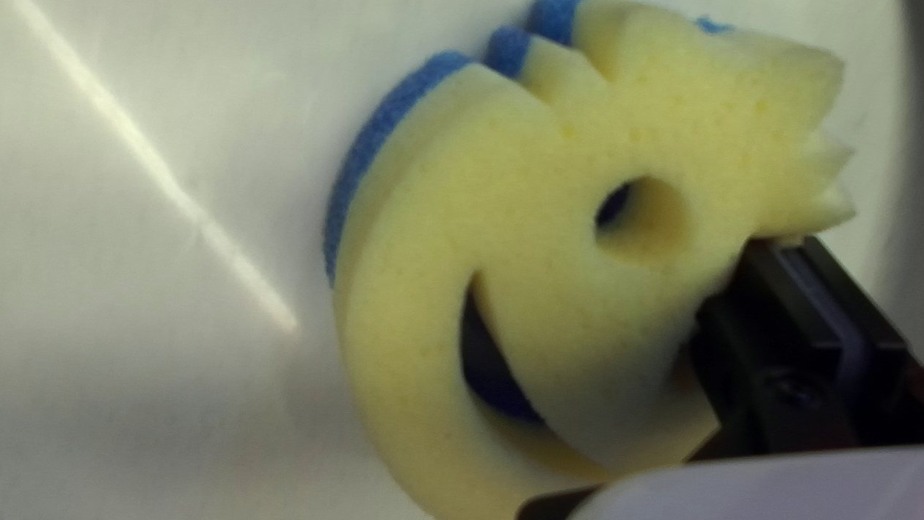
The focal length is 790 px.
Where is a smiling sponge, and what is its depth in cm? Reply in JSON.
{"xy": [414, 311], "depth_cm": 13.5}
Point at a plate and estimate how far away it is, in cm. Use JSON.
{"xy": [77, 371], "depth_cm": 16.0}
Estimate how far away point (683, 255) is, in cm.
13.8
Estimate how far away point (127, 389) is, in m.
0.164
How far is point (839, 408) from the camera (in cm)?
10.9
